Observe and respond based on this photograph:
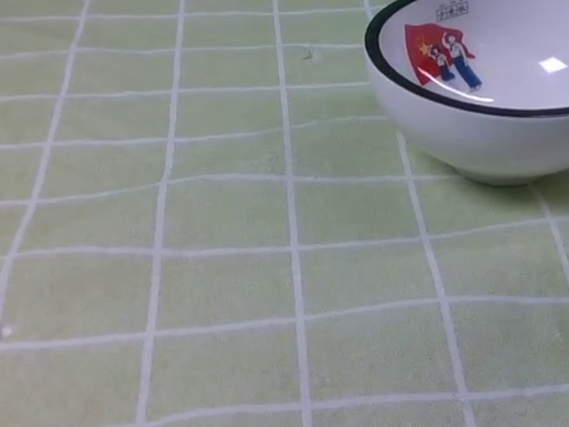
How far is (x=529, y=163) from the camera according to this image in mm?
348

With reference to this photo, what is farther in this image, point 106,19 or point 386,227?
point 106,19

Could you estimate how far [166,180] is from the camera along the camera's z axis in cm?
39.6

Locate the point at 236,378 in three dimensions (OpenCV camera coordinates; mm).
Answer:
(-14, 50, 308)

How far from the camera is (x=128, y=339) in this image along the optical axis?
32.6 cm

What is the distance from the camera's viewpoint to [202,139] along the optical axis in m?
0.42

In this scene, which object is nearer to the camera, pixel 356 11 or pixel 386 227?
pixel 386 227

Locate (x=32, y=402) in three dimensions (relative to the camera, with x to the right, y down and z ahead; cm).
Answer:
(-7.3, 5.5, 30.7)

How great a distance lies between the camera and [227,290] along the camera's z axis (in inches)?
13.44

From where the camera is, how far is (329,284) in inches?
13.44

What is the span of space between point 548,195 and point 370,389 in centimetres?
12.2

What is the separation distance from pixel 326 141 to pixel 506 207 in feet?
0.28

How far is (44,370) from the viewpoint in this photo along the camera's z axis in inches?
12.45

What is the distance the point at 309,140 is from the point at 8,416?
16.9 cm

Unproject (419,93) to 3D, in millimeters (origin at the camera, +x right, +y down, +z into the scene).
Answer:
(47, -42, 343)

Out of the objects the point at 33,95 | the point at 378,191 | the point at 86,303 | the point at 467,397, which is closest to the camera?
the point at 467,397

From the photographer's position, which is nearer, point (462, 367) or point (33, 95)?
point (462, 367)

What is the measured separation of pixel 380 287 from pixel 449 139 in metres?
0.06

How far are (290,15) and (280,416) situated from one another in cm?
27.2

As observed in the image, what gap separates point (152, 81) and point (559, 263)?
0.690 ft

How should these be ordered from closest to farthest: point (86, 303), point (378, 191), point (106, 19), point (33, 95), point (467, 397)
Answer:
point (467, 397) < point (86, 303) < point (378, 191) < point (33, 95) < point (106, 19)

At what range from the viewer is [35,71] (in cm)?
47.1

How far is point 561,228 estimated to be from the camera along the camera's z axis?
0.36 m
